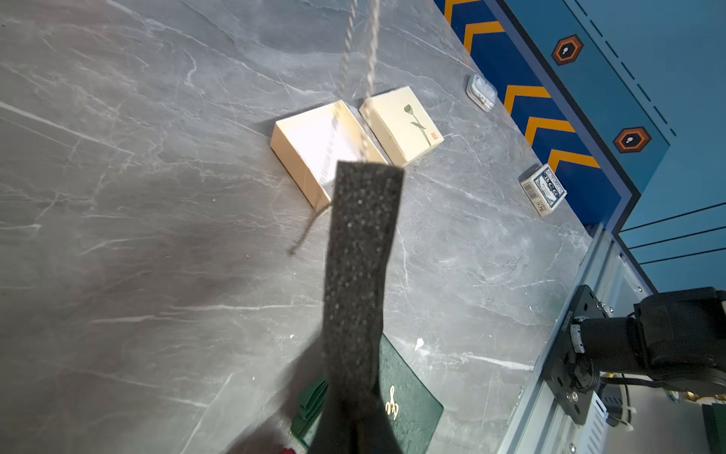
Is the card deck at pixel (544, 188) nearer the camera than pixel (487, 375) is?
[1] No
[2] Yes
[1]
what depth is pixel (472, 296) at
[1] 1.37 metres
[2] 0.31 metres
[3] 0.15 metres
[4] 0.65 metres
[2]
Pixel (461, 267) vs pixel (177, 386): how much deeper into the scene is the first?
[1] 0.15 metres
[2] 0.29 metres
[1]
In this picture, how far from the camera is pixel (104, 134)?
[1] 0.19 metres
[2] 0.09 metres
[1]
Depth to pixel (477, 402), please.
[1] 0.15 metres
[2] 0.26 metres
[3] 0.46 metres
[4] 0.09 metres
[2]
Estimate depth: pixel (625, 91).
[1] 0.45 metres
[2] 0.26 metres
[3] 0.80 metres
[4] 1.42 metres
[1]
